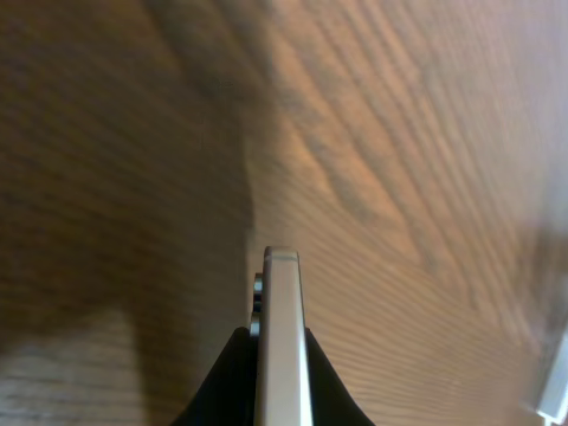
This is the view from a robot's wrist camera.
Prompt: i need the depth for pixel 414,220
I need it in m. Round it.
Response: 0.19 m

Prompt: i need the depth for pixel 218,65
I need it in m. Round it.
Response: 0.10 m

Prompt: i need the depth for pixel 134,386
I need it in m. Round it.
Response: 0.11 m

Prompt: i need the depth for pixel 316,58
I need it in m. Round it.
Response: 0.13 m

